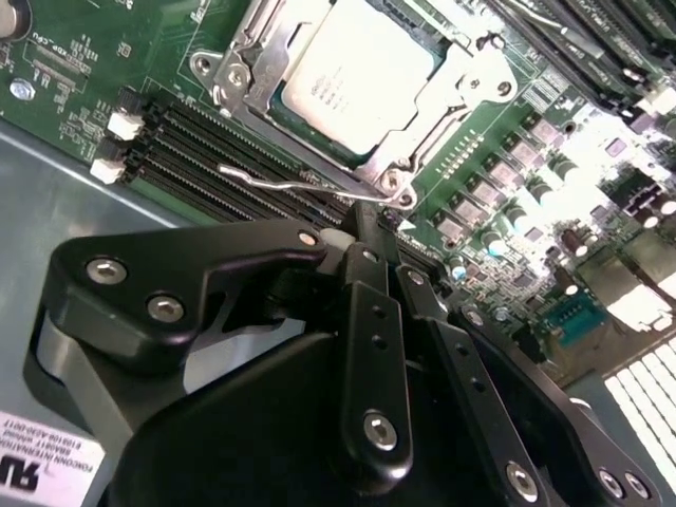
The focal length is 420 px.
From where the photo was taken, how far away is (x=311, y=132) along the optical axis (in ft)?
0.52

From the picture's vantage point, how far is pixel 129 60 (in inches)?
5.86

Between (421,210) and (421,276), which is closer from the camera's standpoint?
(421,276)

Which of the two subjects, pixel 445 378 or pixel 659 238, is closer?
pixel 445 378

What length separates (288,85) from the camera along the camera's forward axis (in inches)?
5.72

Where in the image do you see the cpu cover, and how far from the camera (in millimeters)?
(265, 58), 141 millimeters

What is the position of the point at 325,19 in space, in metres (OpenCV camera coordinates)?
(-0.003, -0.075, 0.134)

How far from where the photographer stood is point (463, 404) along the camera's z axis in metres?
0.08

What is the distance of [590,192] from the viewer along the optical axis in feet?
0.58

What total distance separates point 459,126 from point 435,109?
15 millimetres

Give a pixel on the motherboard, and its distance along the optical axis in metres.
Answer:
(507, 158), 0.166 metres

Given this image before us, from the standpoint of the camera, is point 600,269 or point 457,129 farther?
point 600,269

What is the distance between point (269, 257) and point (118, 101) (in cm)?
9.0

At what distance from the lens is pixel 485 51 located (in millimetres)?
143

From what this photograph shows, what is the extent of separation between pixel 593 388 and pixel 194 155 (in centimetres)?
20.2

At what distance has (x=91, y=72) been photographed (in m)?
0.15

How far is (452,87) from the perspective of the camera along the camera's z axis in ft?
0.48

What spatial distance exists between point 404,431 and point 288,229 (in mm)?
61

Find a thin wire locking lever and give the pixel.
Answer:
(290,185)

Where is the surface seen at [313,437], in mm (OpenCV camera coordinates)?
(-4, 29, 65)
